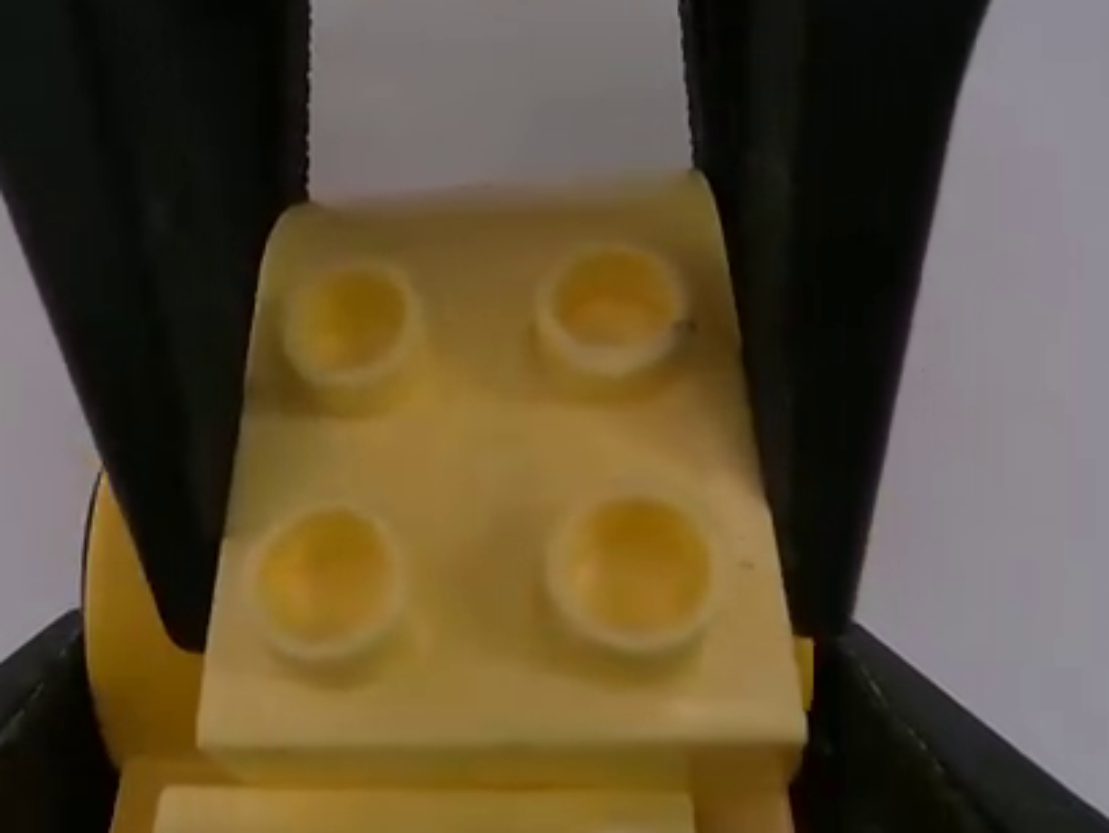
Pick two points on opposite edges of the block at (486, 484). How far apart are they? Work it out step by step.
Physical size ≈ 3.1 cm
Opposite edges: (234, 484), (757, 484)
Size in pixels = 757 - 234 = 523 px
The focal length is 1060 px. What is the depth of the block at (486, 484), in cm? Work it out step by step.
Distance from the camera = focal length · physical size / size in pixels = 1060 · 3.1 / 523 = 6.3 cm
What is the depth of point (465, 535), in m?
0.061
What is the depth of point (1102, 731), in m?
0.098
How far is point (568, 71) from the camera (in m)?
0.159
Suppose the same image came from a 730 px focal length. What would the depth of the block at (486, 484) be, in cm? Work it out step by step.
Distance from the camera = focal length · physical size / size in pixels = 730 · 3.1 / 523 = 4.3 cm
